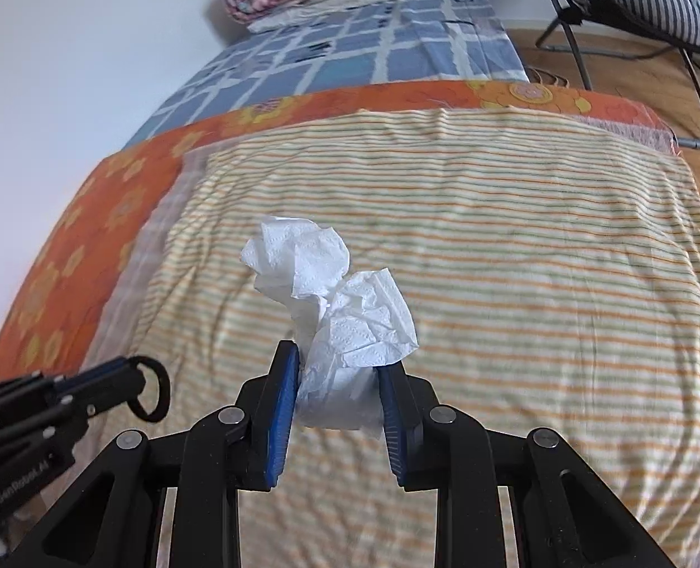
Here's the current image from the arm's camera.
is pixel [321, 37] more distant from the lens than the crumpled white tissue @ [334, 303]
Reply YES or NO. YES
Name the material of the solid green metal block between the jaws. It's crumpled white paper, not green metal.
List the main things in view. Gripper, tissue, striped cloth, orange floral fabric, blue patterned fabric, wall, dark metal legs
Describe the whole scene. A black gripper with blue inner pads holds a crumpled white tissue above a striped cloth. The striped cloth lies over an orange floral fabric, with a blue and white patterned fabric beyond it. A white wall is on the left, and dark metal legs stand on a brown floor at the top right.
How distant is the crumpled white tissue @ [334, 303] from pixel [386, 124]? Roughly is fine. 12 inches
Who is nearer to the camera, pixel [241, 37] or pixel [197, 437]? pixel [197, 437]
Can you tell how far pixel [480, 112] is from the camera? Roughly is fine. 13 inches
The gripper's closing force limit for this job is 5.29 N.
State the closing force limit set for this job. The closing force limit is 5.29 N.
